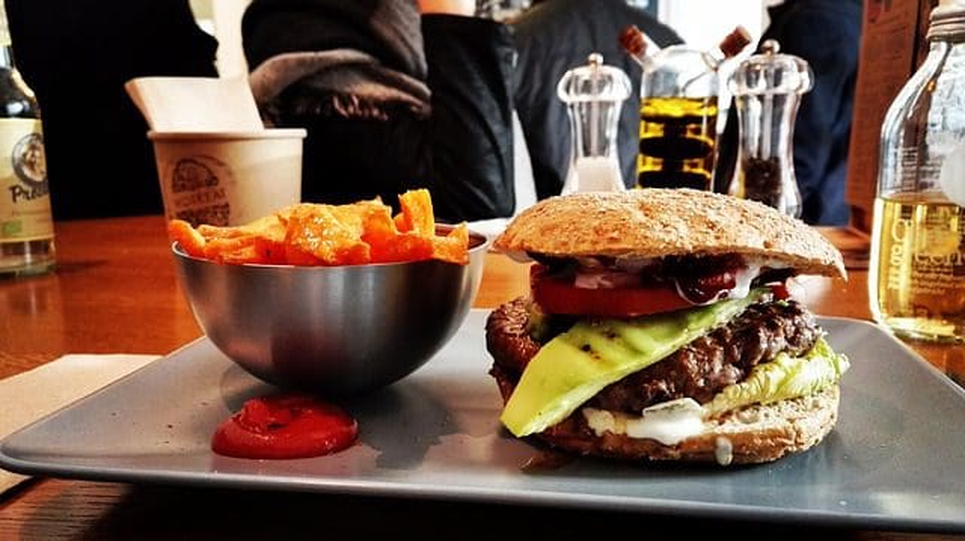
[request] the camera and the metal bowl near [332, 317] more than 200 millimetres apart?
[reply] yes
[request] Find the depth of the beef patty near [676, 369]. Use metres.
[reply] Somewhere near 0.413 metres.
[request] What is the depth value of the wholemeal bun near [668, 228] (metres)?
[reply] Close to 0.405 metres.
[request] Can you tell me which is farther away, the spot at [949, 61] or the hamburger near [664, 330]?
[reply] The spot at [949, 61] is more distant.
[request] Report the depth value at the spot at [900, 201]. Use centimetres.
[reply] Approximately 55.8 centimetres.
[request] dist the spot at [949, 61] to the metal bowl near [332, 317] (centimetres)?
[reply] It comes to 30.0 centimetres.
